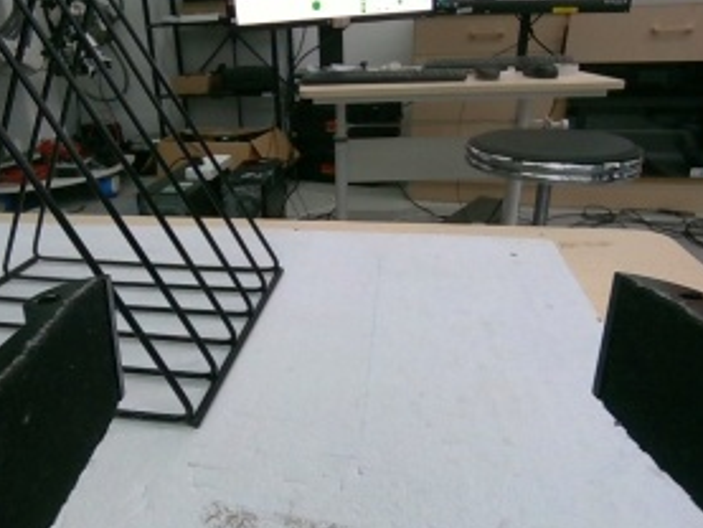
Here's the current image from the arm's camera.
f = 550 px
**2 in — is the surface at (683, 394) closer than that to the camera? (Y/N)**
N

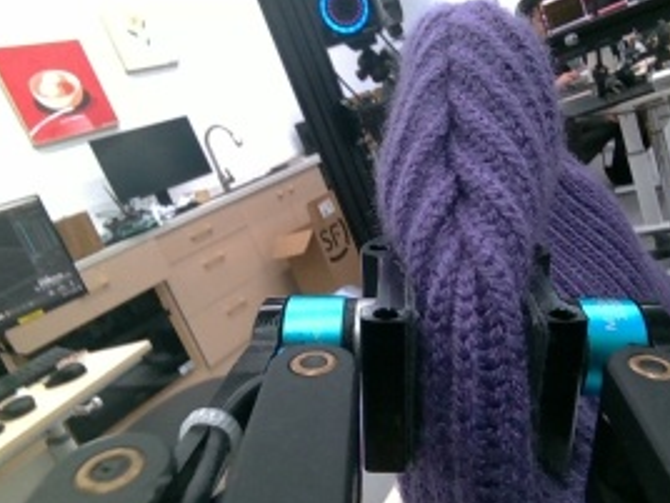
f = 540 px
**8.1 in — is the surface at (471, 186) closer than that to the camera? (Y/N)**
Y

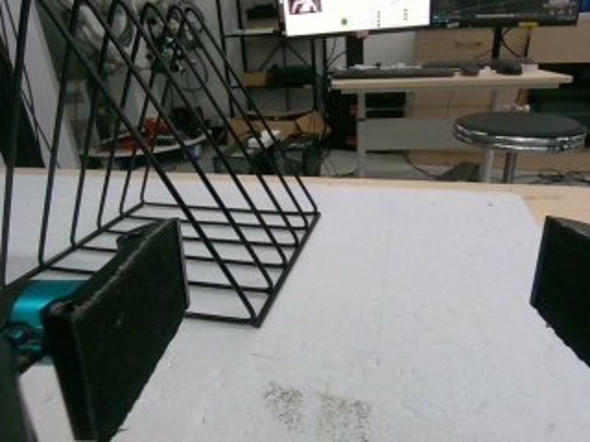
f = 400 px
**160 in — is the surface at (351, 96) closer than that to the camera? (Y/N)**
Y

